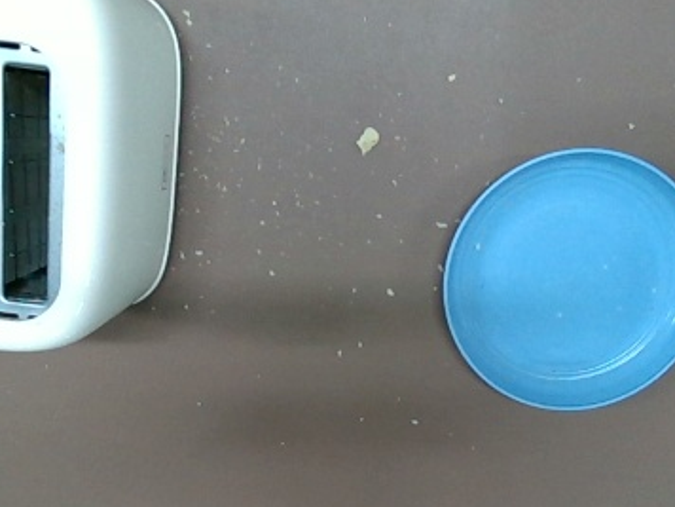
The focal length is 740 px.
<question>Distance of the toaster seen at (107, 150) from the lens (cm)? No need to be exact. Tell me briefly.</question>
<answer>The toaster seen at (107, 150) has a depth from the camera of 41cm.</answer>
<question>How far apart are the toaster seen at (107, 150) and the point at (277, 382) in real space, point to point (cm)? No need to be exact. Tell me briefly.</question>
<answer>The point at (277, 382) lies at a distance from the toaster seen at (107, 150) of about 25cm.</answer>
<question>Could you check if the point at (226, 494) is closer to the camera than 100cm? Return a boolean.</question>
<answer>True</answer>
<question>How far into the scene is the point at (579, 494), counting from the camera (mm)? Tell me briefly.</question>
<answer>The camera sees the point at (579, 494) at a depth of 597mm.</answer>
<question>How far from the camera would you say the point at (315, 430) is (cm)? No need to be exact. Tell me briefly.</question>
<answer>The camera sees the point at (315, 430) at a depth of 59cm.</answer>
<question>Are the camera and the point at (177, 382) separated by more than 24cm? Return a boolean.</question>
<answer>True</answer>
